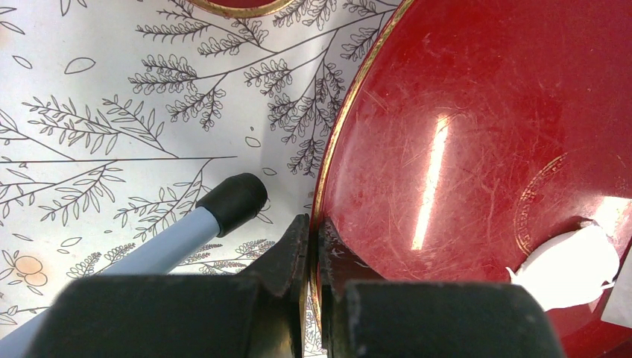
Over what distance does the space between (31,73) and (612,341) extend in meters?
0.355

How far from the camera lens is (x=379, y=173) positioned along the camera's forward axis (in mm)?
147

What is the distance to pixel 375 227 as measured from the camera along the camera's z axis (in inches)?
6.19

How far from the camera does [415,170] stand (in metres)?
0.151

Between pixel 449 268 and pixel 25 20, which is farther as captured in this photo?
pixel 449 268

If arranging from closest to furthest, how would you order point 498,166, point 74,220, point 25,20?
1. point 25,20
2. point 74,220
3. point 498,166

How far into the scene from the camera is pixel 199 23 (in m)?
0.120

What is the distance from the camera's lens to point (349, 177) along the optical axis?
0.144m

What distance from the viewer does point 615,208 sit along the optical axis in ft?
0.593

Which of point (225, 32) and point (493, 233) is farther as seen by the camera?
point (493, 233)

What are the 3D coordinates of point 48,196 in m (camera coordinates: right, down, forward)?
(-0.113, 0.006, 0.133)

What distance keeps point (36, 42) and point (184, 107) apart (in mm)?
53

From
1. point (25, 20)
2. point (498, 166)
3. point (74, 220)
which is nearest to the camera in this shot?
point (25, 20)

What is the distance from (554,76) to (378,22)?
0.289 ft

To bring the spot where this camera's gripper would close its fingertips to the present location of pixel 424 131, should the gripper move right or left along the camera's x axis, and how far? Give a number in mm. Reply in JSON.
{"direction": "right", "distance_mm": 51}

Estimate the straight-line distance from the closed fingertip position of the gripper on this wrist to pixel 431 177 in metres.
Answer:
0.061

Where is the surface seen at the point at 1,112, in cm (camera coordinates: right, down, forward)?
(-11.9, -2.7, 12.0)

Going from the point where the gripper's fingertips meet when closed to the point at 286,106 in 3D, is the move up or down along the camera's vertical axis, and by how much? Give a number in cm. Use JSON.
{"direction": "up", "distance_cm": 5.1}

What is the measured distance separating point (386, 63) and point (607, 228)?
0.554 feet

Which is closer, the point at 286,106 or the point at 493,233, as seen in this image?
the point at 286,106

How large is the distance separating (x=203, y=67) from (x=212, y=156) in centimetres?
3.7

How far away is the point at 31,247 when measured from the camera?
13.9 cm

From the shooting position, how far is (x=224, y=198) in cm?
12.4

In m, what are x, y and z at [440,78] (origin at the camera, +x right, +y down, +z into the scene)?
(0.053, -0.045, 0.138)

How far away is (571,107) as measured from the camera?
0.154 metres

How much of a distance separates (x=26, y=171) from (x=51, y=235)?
0.096ft

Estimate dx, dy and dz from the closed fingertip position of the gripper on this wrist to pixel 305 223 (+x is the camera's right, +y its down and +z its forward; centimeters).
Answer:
(-0.3, -0.2, -2.1)
